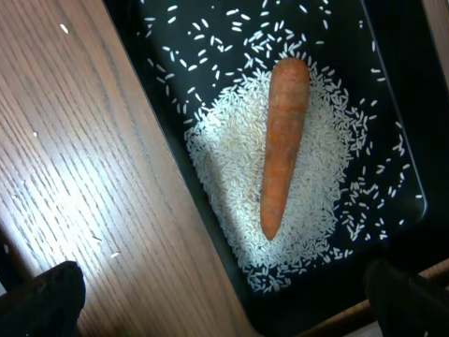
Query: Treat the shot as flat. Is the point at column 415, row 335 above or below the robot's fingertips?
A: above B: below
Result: B
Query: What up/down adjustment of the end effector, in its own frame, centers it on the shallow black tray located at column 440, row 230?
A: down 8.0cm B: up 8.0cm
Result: A
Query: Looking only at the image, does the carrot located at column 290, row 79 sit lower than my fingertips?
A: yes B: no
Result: B
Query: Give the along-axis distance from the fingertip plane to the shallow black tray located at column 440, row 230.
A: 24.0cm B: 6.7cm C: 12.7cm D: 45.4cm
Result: C
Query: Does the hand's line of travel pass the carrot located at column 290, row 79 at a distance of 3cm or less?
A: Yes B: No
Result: B
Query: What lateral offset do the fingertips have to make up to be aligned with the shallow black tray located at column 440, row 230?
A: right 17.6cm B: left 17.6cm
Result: A
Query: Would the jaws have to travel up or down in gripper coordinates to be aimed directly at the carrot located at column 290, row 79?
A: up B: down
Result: A
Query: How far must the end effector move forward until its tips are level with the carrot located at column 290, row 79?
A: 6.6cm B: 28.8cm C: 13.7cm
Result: C
